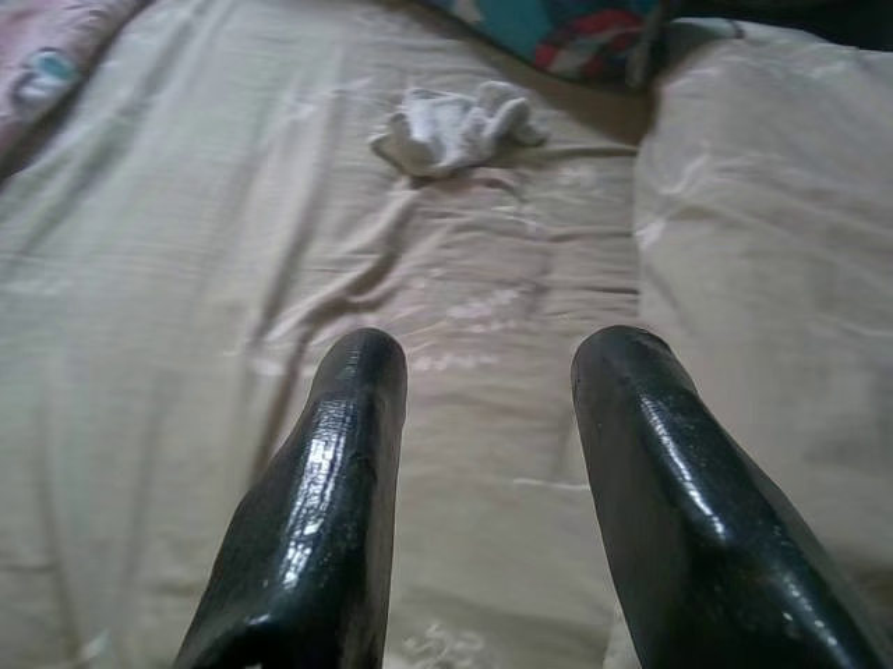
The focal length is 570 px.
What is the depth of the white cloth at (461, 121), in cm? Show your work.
Physical span ≈ 18.5 cm
Opposite edges: (374, 150), (528, 99)
Apparent span = √((528 - 374)² + (150 - 99)²) = 162 px
Distance from the camera = focal length × physical span / apparent span = 570 × 18.5 / 162 = 65.1 cm
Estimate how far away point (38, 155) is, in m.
0.571
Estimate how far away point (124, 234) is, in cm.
52.0
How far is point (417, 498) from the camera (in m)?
0.368
